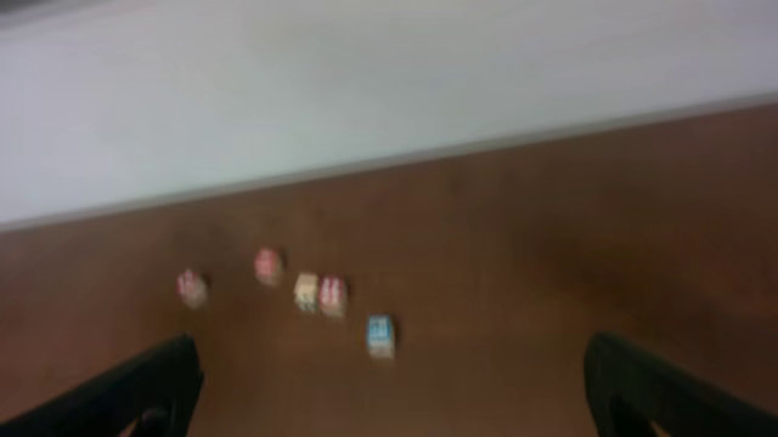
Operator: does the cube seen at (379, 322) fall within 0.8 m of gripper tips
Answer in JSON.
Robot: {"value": true}
